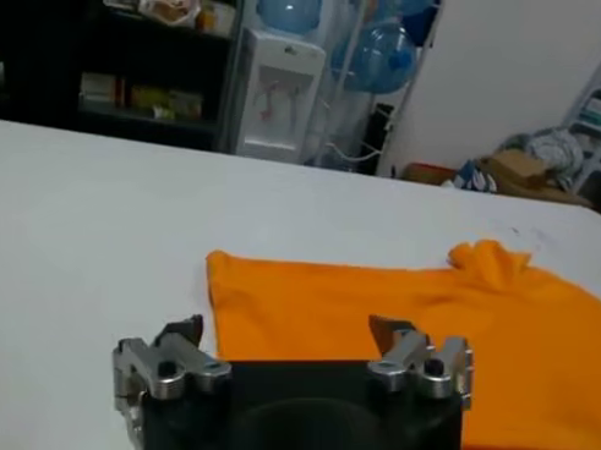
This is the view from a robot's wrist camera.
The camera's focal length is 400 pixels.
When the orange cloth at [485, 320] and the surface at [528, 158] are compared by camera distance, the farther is the surface at [528, 158].
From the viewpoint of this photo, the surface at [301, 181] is 64.2 cm away.
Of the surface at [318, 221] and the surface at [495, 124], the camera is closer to the surface at [318, 221].
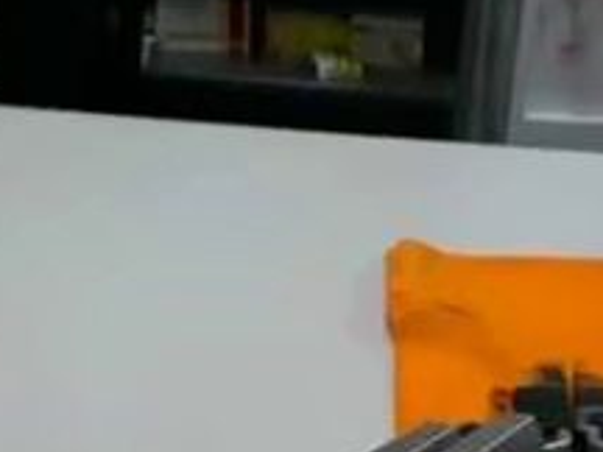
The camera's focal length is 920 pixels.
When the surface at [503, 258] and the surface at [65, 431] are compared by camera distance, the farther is the surface at [503, 258].
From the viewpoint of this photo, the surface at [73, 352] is 38.5 cm away.
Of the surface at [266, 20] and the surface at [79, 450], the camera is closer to the surface at [79, 450].
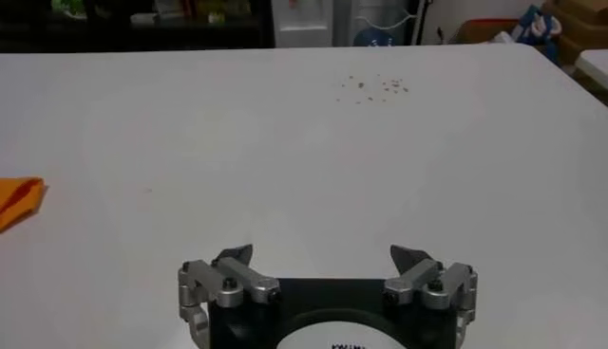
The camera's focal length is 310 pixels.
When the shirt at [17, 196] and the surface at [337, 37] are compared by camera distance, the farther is the surface at [337, 37].
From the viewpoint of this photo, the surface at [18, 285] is 27.9 cm away.
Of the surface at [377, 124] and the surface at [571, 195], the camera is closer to the surface at [571, 195].
